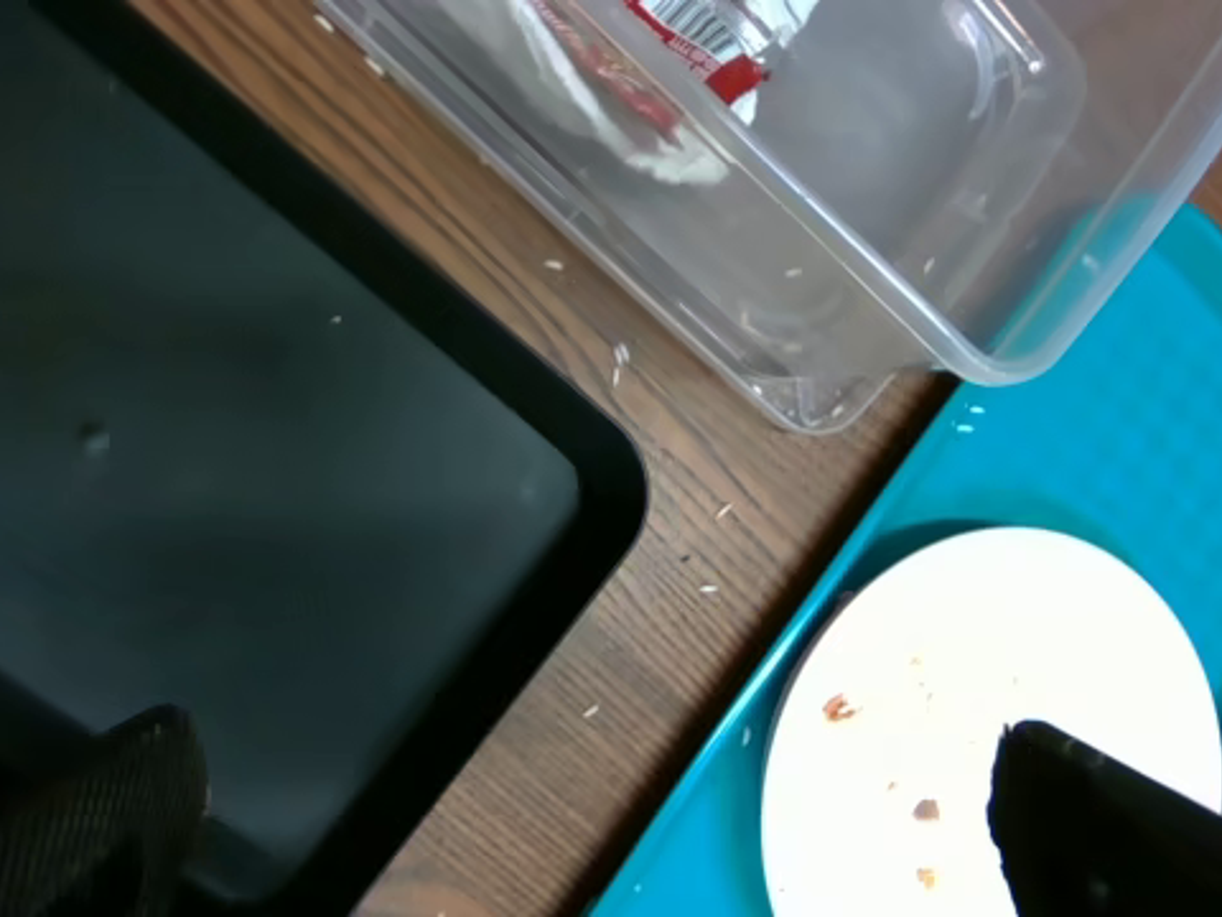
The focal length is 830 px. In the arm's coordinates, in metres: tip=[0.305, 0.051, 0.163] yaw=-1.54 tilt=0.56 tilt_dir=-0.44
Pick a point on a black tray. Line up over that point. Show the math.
Black tray: at (199, 475)
Going straight down, the gripper lands at: (449, 586)
Error right in the image ≈ -0.072 m
Error up in the image ≈ 0.034 m
Image right, in the arm's axes = (cos(yaw), sin(yaw)) = (cos(-1.54), sin(-1.54)) = (0.031, -1.000)
Image up, in the arm's axes = (-sin(yaw), cos(yaw)) = (1.000, 0.031)
Move = error right × image right + error up × image up = -0.072 × (0.031, -1.000) + 0.034 × (1.000, 0.031) = (0.032, 0.073) m
Goal = tip + move = (0.305, 0.051) + (0.032, 0.073) = (0.337, 0.124) m
Length of the move = √(0.032² + 0.073²) = 0.080 m
Lined up before the move (within 0.02 m)? 0.080 ≥ 0.02, so no
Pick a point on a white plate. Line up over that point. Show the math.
White plate: at (1009, 632)
Going straight down, the gripper lands at: (449, 586)
Error right in the image ≈ 0.200 m
Error up in the image ≈ -0.021 m
Image right, in the arm's axes = (cos(yaw), sin(yaw)) = (cos(-1.54), sin(-1.54)) = (0.031, -1.000)
Image up, in the arm's axes = (-sin(yaw), cos(yaw)) = (1.000, 0.031)
Move = error right × image right + error up × image up = 0.200 × (0.031, -1.000) + (-0.021) × (1.000, 0.031) = (-0.015, -0.201) m
Goal = tip + move = (0.305, 0.051) + (-0.015, -0.201) = (0.290, -0.150) m
Length of the move = √((-0.015)² + (-0.201)²) = 0.202 m
Lined up before the move (within 0.02 m)? 0.202 ≥ 0.02, so no
